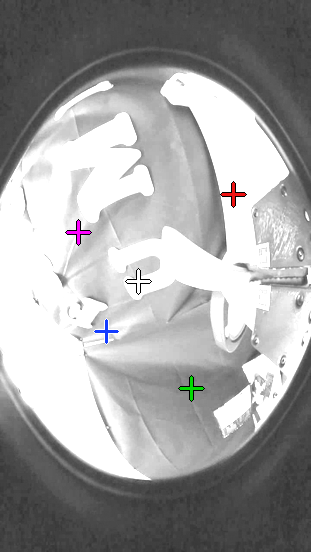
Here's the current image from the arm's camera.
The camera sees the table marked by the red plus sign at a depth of 48.6 cm.
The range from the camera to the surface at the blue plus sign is 89.1 cm.
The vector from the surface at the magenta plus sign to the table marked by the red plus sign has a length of 74.8 cm.
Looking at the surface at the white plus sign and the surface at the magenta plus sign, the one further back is the surface at the white plus sign.
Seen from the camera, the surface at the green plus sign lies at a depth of 85.1 cm.
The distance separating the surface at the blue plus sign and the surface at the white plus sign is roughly 54.5 cm.
